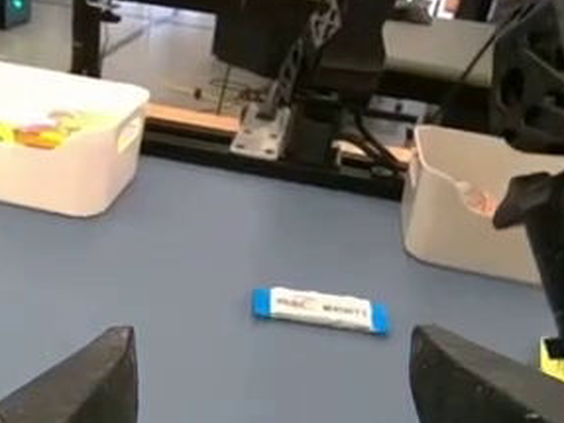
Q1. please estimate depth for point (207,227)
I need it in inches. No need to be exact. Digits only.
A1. 21

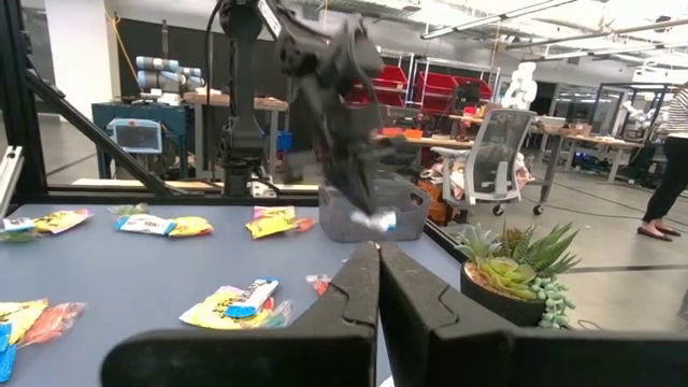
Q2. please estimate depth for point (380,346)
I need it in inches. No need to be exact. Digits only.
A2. 14

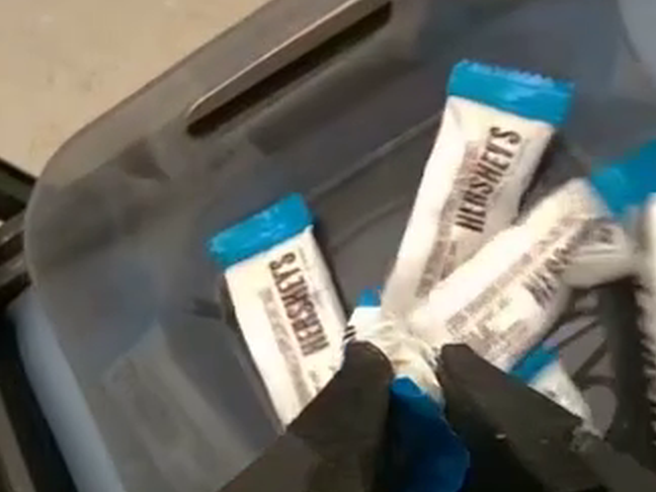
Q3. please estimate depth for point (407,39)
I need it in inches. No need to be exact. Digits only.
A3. 8

